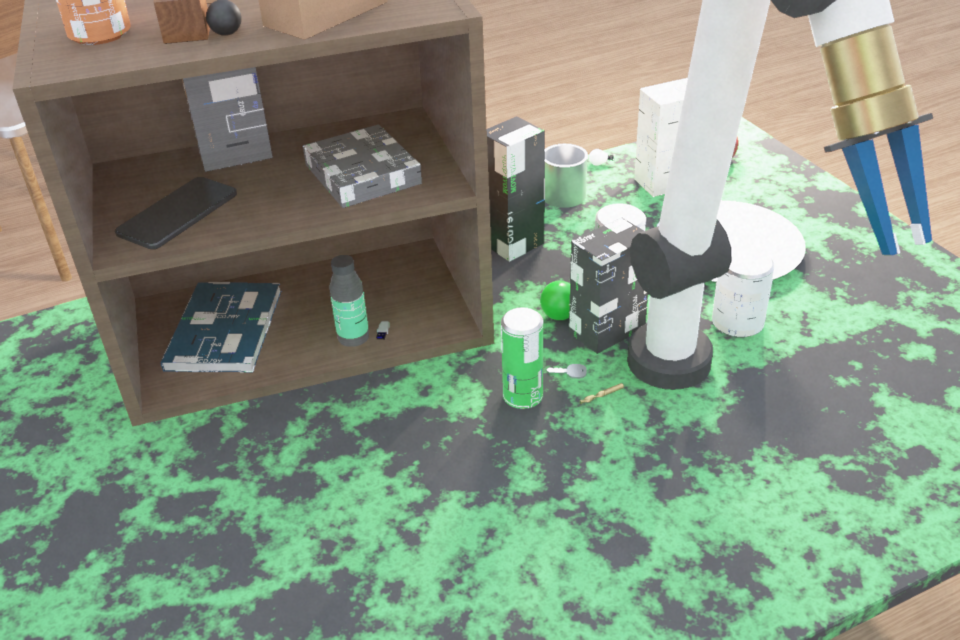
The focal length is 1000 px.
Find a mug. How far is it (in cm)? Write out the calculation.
Position in the image: (565, 175)
Opposite edges: (566, 144), (566, 207)
Apparent size = 207 − 144 = 63 px
Actual size ≈ 11.3 cm
Distance = focal length × actual size / apparent size = 1000 × 11.3 / 63 = 179.4 cm
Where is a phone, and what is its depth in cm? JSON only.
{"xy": [175, 213], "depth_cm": 124.6}
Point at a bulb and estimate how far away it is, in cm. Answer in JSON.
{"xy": [600, 157], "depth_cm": 179.1}
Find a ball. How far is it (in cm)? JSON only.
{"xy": [556, 300], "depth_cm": 142.5}
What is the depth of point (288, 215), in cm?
124.7
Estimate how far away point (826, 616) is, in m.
1.053
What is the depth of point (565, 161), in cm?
173.0
